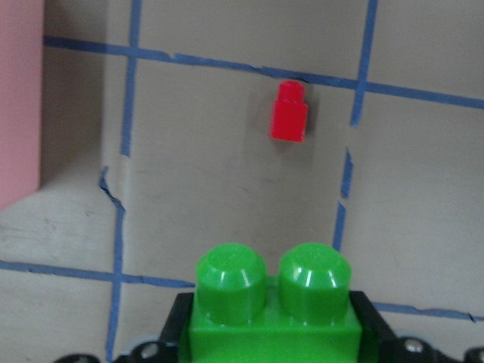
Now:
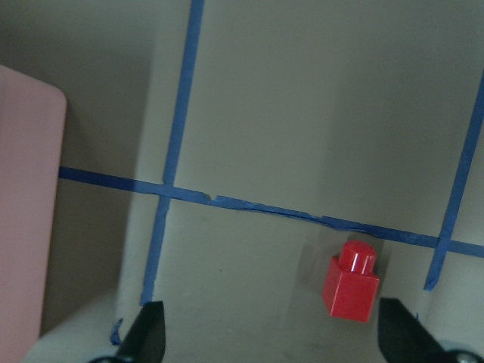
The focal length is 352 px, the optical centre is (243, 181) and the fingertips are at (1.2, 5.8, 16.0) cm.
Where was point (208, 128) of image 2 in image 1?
out of view
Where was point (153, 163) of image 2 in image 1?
[120, 28]
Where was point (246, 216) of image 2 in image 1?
[200, 70]
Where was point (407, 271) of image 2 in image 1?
[334, 109]
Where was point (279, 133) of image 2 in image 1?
out of view
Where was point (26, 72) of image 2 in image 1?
out of view
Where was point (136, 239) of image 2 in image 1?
[112, 95]
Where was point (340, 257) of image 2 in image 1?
[277, 95]
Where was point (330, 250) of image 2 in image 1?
[271, 96]
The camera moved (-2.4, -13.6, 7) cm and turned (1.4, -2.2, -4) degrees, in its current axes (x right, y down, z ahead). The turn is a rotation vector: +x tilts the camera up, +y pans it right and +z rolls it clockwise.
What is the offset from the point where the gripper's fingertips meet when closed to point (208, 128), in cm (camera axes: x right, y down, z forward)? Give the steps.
Same point in image 1: out of view, so can't triangulate
Depth ≈ 28.4 cm
Right of the camera = (x - centre x) × depth / focal length = (208 - 243) × 28.4 / 352 = -2.8 cm
Down from the camera = (y - centre y) × depth / focal length = (128 - 181) × 28.4 / 352 = -4.3 cm
From the fingertips = (right, down, depth) - fingertips = (-2.8, -4.3, 28.4) - (1.2, 5.8, 16.0) = (-4.0, -10.1, 12.4) cm
Is that point where the fingertips would close? no
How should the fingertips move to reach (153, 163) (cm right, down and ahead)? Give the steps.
Same point in image 1: (120, 28)
Lens distortion: small
Corrected for the turn = (120, 28) rotated by (-1.4, 2.2, 4) degrees = (147, 32)
Shift in y = 32 - 163 = -131 px
Pixels from centre = 32 - 181 = -149 px
Depth = (focal length × move down - pixels from centre × move ahead) / shift = (352 × (-13.6) - (-149) × 7) / (-131) = (-4787.2 - (-1043)) / (-131) = -3744.2 / (-131) = 28.6 cm
Right of the camera = (x - centre x) × depth / focal length = (153 - 243) × 28.6 / 352 = -7.3 cm
Down from the camera = (y - centre y) × depth / focal length = (163 - 181) × 28.6 / 352 = -1.5 cm
From the fingertips = (right, down, depth) - fingertips = (-7.3, -1.5, 28.6) - (1.2, 5.8, 16.0) = (-8.5, -7.3, 12.6) cm
Is that point where the fingertips would close? no
